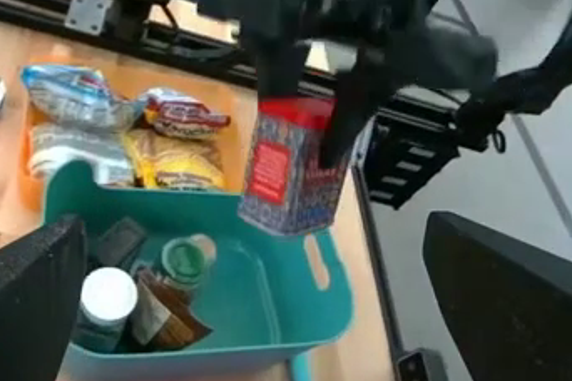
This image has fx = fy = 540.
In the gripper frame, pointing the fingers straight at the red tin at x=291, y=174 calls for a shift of 1.6 in right and 3.2 in down.
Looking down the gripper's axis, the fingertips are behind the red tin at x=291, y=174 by 8.4 in.
